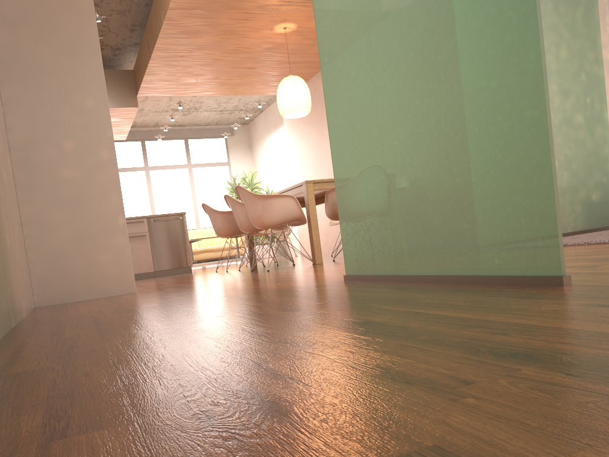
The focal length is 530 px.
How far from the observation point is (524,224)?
163 cm

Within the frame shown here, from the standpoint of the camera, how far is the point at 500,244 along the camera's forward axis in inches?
67.9

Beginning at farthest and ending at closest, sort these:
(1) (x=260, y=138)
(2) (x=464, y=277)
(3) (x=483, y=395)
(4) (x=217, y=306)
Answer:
(1) (x=260, y=138), (4) (x=217, y=306), (2) (x=464, y=277), (3) (x=483, y=395)

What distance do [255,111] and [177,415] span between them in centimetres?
1230

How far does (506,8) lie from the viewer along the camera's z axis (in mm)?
1635

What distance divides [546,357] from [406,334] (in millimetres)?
344

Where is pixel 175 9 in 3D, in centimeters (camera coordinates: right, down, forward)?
(-134, -226, 573)

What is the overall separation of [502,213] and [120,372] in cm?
125

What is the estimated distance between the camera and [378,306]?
155 centimetres

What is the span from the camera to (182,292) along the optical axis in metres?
3.42

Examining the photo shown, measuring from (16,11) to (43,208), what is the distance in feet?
4.61

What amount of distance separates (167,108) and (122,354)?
424 inches

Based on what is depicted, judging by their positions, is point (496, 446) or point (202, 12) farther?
point (202, 12)

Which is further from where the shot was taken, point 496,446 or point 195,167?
point 195,167

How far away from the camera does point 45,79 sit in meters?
3.97

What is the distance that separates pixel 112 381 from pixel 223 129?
12868 mm

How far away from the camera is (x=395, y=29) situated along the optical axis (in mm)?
2143

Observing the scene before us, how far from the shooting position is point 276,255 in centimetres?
1290

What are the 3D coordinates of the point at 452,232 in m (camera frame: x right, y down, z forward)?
(0.54, 0.02, 1.93)

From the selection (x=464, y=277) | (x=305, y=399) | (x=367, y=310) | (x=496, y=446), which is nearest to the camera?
(x=496, y=446)

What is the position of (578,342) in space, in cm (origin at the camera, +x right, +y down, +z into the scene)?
(44, 18, 84)

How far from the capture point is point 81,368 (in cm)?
115

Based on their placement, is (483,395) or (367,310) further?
(367,310)
